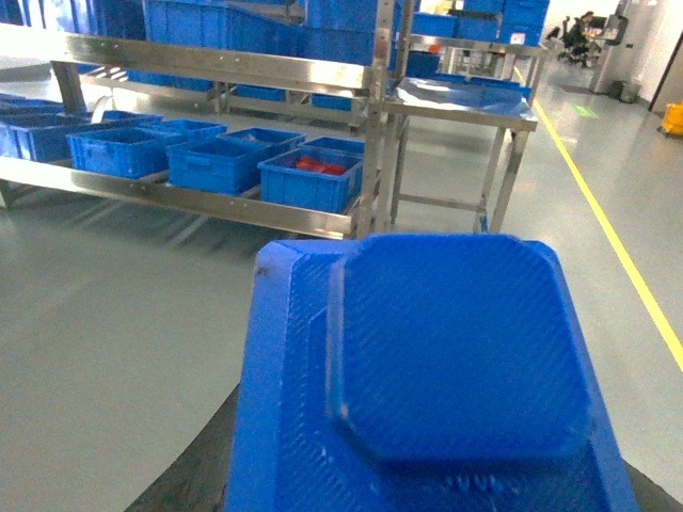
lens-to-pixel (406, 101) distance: 5.2 ft.
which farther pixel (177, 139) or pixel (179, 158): Pixel (177, 139).
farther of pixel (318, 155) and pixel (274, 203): Pixel (318, 155).
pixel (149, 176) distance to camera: 6.2 ft.
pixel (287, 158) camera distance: 6.3 ft.
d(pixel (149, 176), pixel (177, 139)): 1.0 ft.
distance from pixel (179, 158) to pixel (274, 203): 1.5 ft.
